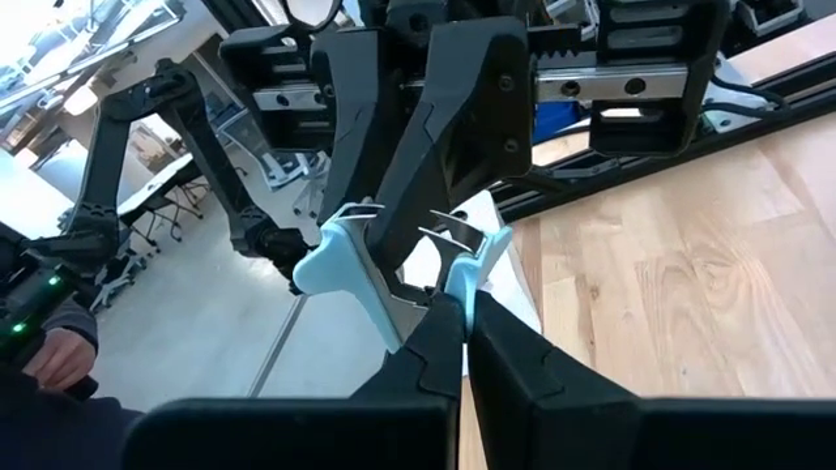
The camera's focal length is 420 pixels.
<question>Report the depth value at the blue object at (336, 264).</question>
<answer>11.6 cm</answer>
